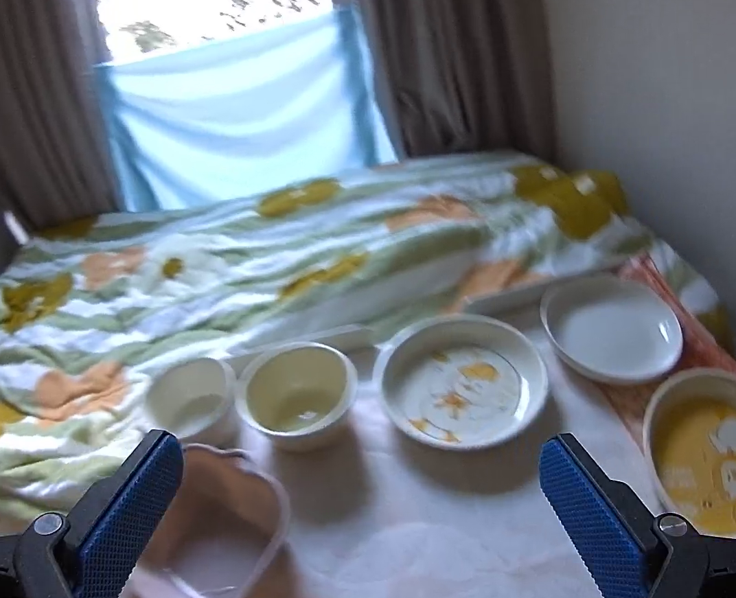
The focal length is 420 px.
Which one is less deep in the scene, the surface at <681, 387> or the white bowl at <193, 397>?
surface at <681, 387>
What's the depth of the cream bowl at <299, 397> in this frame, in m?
0.43
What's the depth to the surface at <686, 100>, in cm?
77
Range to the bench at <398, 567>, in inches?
11
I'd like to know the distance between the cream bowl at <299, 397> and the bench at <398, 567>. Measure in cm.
20
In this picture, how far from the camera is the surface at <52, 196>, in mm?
1195
